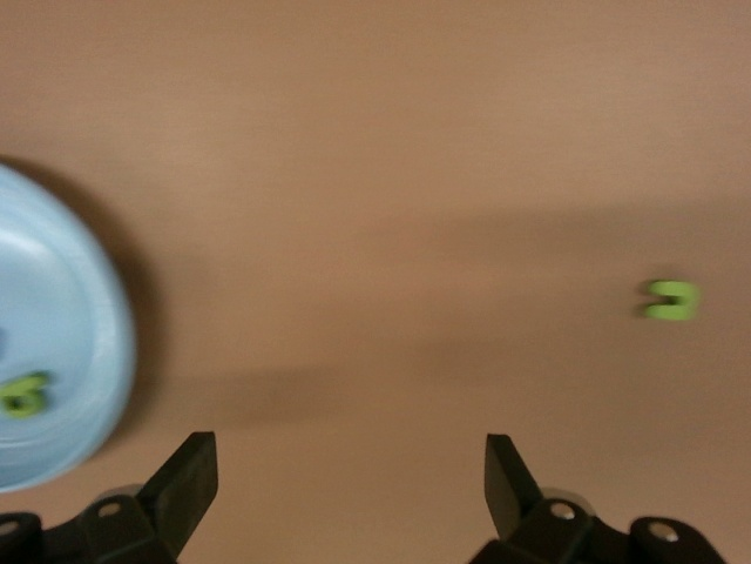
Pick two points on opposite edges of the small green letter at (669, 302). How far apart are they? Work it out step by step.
True size ≈ 2.4 cm
Edge pixels: (668, 320), (672, 279)
Size in pixels = √((672 - 668)² + (320 - 279)²) = 41 px
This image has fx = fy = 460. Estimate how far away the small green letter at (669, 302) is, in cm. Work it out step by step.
Depth = focal length × true size / size in pixels = 460 × 2.4 / 41 = 26.9 cm
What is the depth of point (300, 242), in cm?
26.5
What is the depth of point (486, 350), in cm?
28.0
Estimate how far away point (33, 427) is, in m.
0.280
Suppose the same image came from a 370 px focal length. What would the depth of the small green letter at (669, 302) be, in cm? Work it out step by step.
Depth = focal length × true size / size in pixels = 370 × 2.4 / 41 = 21.7 cm
